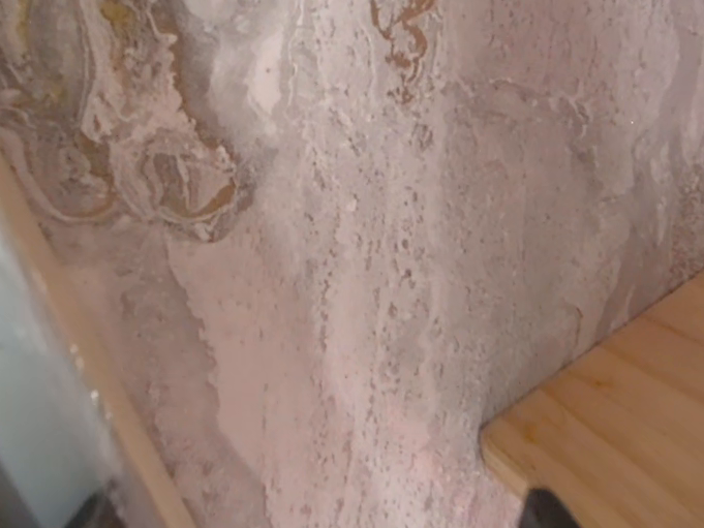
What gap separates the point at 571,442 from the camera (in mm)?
217

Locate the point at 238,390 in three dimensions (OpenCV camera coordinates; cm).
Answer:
(-2.9, 2.8, 17.8)

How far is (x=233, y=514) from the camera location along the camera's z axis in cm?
18.9

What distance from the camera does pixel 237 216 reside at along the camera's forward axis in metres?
0.163

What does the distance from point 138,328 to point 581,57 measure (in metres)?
0.145

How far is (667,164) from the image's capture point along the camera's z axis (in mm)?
241

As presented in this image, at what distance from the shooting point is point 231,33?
0.148 meters

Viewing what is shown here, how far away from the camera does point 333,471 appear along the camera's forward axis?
0.202 m

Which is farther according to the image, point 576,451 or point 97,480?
point 576,451

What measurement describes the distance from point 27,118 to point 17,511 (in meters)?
0.073

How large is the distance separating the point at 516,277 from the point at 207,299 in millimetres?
99

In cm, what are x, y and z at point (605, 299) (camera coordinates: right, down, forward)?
(8.4, 0.9, 24.3)

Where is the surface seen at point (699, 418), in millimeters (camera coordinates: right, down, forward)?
(98, 39, 214)

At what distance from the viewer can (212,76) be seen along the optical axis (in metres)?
0.149

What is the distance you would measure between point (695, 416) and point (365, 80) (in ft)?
0.433

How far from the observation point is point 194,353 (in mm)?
169

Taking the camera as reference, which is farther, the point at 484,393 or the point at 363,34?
the point at 484,393

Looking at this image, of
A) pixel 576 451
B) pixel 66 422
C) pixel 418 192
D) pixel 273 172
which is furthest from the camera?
pixel 576 451

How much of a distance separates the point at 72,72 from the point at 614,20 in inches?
6.27

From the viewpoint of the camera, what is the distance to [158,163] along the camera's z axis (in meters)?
0.149

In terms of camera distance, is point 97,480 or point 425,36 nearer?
point 97,480

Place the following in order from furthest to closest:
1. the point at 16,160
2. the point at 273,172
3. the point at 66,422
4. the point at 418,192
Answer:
the point at 418,192, the point at 273,172, the point at 16,160, the point at 66,422

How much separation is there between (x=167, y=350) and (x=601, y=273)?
0.479 ft
